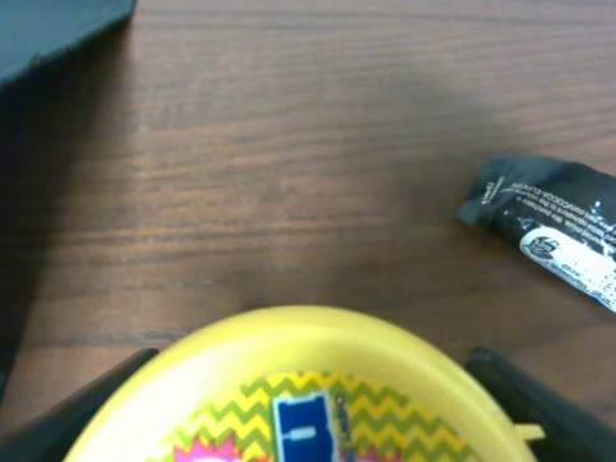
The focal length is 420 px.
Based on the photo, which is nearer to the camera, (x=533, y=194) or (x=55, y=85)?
(x=533, y=194)

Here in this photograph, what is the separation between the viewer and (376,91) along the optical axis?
0.588 feet

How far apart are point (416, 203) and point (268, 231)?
2.20 inches

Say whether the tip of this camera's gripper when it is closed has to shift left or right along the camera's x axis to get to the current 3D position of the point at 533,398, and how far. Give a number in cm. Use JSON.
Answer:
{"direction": "right", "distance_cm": 3.8}

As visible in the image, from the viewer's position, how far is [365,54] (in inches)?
7.42

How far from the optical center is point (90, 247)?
148mm

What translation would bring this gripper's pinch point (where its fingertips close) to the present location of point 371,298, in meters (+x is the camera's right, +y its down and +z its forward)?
(0.020, -0.012, 0.045)

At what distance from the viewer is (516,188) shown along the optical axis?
13.6cm

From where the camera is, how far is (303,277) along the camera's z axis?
143mm

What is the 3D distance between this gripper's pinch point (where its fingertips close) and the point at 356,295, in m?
0.050

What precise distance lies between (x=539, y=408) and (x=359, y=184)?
104mm

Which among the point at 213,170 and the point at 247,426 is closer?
the point at 247,426

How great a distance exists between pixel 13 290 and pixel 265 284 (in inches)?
3.37

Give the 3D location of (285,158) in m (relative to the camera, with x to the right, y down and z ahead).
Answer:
(-0.009, -0.029, 0.165)

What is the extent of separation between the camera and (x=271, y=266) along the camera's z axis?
145mm

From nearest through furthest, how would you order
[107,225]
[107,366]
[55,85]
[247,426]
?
[247,426] → [107,366] → [107,225] → [55,85]

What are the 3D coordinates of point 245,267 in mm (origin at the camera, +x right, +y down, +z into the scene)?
(-21, 13, 145)

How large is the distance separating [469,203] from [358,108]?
2.41 inches

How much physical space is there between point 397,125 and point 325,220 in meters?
0.053

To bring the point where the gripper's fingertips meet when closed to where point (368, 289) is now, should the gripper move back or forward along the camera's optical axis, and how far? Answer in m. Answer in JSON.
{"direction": "forward", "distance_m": 0.047}

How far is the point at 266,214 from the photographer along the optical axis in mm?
154

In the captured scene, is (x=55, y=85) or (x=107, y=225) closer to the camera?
(x=107, y=225)

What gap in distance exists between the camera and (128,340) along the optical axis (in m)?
0.134

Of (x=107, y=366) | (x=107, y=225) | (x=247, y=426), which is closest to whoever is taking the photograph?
(x=247, y=426)

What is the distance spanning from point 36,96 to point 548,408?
210 mm

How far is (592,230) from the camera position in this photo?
128 mm

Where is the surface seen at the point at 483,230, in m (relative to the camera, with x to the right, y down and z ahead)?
(0.064, 0.000, 0.151)
